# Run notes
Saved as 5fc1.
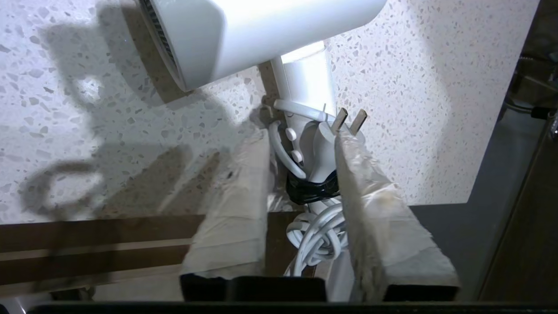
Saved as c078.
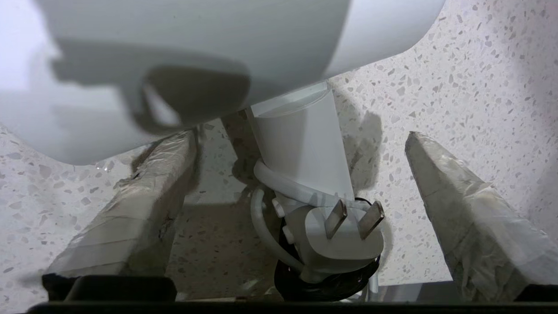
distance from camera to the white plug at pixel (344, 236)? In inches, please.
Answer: Around 4.7 inches.
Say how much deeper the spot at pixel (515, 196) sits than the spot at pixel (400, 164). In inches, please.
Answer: Around 1.6 inches.
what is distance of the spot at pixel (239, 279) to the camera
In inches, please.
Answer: Around 7.1 inches.
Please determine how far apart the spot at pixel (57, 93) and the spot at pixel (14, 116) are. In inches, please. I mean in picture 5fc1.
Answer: Around 0.9 inches.
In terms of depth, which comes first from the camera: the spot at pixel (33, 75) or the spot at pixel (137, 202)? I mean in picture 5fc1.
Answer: The spot at pixel (33, 75).
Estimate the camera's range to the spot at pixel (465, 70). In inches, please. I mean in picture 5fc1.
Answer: Around 12.4 inches.
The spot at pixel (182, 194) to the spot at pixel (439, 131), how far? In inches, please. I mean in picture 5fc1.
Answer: Around 11.1 inches.
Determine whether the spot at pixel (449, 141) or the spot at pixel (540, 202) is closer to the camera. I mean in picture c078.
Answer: The spot at pixel (449, 141).
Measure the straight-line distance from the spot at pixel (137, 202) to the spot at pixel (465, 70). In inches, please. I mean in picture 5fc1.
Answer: Around 13.7 inches.
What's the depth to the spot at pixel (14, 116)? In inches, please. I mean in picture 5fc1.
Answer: Around 5.6 inches.
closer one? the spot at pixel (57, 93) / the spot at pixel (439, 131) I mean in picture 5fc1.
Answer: The spot at pixel (57, 93).
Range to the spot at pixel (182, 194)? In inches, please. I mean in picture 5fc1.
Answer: Around 7.7 inches.
